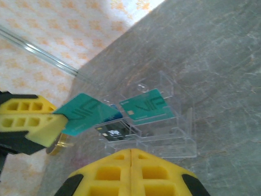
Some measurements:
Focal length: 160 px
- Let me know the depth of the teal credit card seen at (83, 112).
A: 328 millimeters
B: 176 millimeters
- B: 176 millimeters
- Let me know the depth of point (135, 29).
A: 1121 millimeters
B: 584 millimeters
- B: 584 millimeters
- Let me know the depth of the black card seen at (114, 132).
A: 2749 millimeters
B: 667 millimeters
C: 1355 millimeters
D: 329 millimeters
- D: 329 millimeters
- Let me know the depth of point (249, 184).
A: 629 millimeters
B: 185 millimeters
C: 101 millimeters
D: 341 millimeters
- B: 185 millimeters
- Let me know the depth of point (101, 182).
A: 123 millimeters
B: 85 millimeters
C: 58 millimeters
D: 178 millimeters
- C: 58 millimeters
